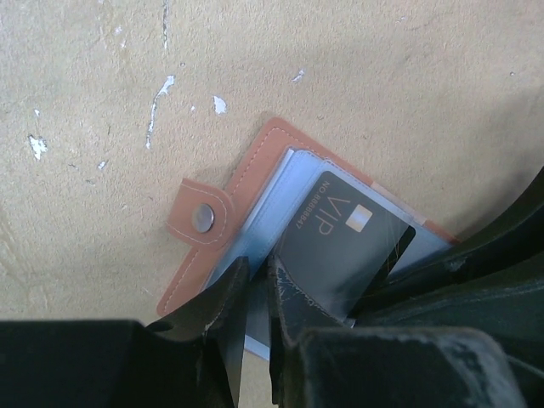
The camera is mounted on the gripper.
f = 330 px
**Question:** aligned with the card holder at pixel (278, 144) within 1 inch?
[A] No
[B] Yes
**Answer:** [A]

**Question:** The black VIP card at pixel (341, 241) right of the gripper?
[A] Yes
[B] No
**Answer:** [A]

